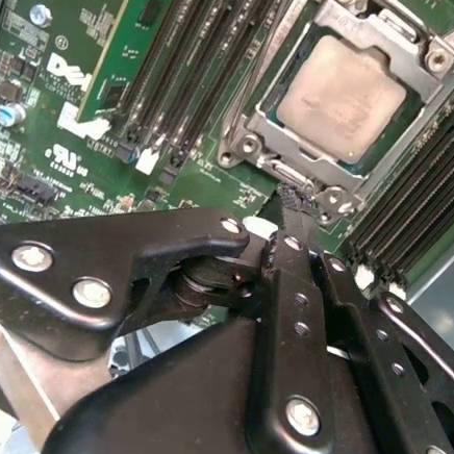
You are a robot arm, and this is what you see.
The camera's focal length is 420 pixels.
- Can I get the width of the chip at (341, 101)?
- Maybe 4.3 centimeters.
